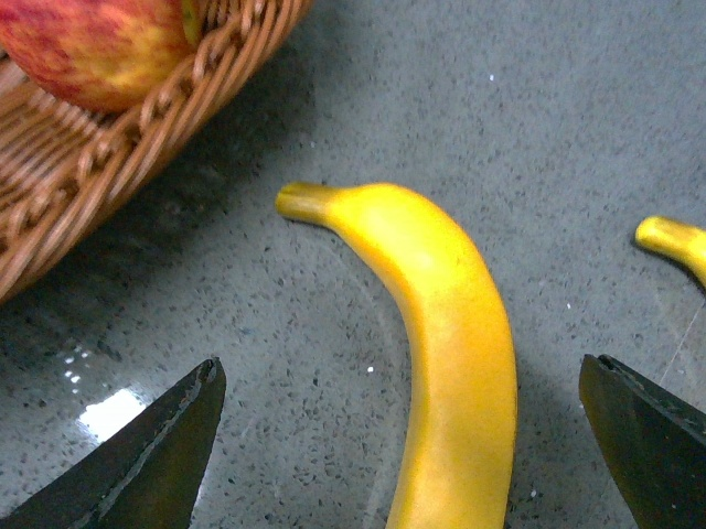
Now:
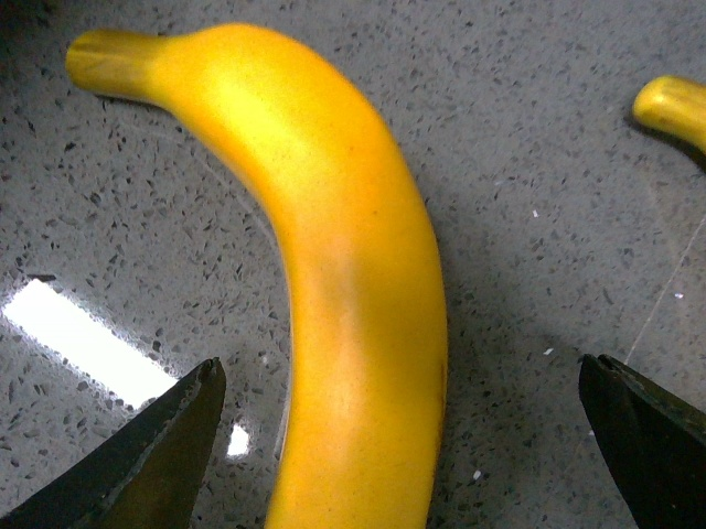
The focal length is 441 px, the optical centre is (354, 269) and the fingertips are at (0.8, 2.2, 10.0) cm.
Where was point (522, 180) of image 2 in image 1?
[558, 282]
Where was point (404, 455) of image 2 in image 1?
[494, 447]
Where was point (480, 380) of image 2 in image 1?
[533, 422]
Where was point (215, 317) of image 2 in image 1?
[353, 365]
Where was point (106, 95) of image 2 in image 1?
[295, 219]
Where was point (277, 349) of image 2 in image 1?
[393, 389]
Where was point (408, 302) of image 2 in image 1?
[494, 353]
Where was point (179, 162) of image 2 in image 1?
[332, 261]
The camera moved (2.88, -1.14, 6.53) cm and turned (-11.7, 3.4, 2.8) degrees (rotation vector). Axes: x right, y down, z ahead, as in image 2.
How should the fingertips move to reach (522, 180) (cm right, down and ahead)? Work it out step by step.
Same point in image 1: (558, 282)
Lens distortion: small
Corrected for the turn = (558, 282) rotated by (11.7, -3.4, -2.8) degrees = (528, 183)
Disparity in x = 528 - 522 = 6 px, too small to triangulate
Depth ≈ 14.6 cm
Right of the camera = (x - centre x) * depth / focal length = (522 - 354) * 14.6 / 441 = 5.6 cm
Down from the camera = (y - centre y) * depth / focal length = (180 - 269) * 14.6 / 441 = -2.9 cm
From the fingertips = (right, down, depth) - fingertips = (5.6, -2.9, 14.6) - (0.8, 2.2, 10.0) = (4.8, -5.1, 4.6) cm
If I closed now, would that point be between the fingertips? no
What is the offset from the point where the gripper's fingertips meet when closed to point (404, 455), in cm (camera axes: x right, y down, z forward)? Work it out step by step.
Same point in image 1: (494, 447)
Lens distortion: small
Corrected for the turn = (494, 447) rotated by (11.7, -3.4, -2.8) degrees = (464, 341)
Disparity in y = 341 - 455 = -114 px
Pixels from centre = 341 - 269 = 72 px
Depth = (focal length * move down - pixels from centre * move ahead) / disparity = (441 * (-1.14) - 72 * 6.53) / (-114) = (-502.74 - 470.16) / (-114) = -972.9 / (-114) = 8.5 cm
Right of the camera = (x - centre x) * depth / focal length = (404 - 354) * 8.5 / 441 = 1.0 cm
Down from the camera = (y - centre y) * depth / focal length = (455 - 269) * 8.5 / 441 = 3.6 cm
From the fingertips = (right, down, depth) - fingertips = (1.0, 3.6, 8.5) - (0.8, 2.2, 10.0) = (0.2, 1.4, -1.5) cm
If I closed now, would that point be between the fingertips? yes
